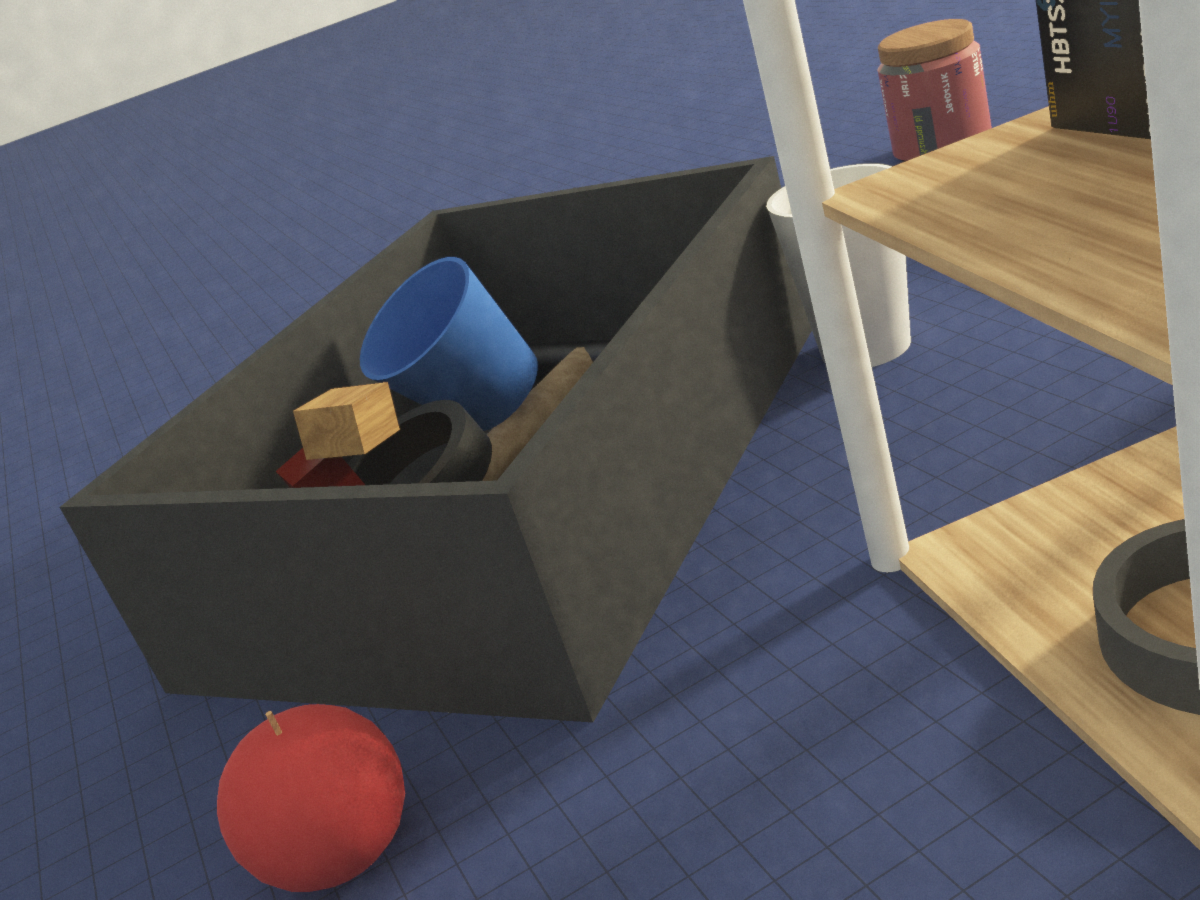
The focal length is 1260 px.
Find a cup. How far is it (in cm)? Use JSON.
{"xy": [462, 354], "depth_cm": 73.3}
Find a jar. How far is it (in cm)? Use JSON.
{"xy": [932, 87], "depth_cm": 101.3}
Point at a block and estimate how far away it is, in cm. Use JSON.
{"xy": [346, 421], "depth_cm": 64.5}
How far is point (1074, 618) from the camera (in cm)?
51.1
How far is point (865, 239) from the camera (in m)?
0.720
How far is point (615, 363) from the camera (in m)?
0.584
